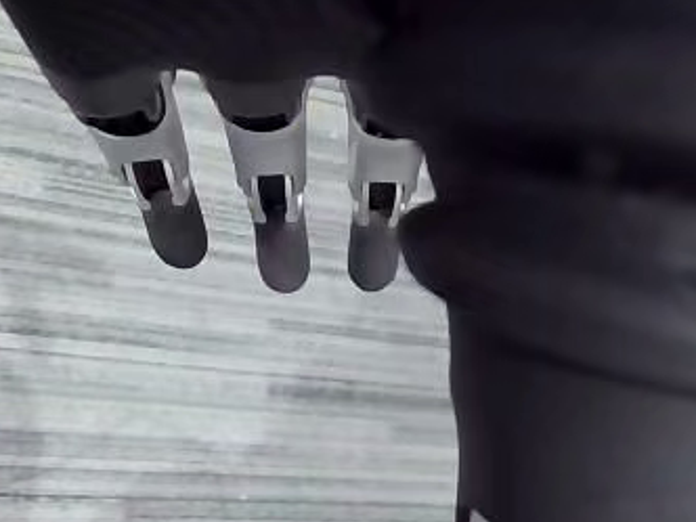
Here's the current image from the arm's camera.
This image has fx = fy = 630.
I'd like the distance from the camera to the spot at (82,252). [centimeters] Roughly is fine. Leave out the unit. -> 63
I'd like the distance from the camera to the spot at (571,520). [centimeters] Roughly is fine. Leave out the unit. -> 6
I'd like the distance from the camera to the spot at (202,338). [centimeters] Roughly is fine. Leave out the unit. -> 63
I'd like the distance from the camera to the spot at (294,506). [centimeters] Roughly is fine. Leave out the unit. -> 60
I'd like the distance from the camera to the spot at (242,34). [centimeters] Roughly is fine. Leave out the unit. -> 8
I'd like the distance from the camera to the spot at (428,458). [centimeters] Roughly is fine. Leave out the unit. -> 65
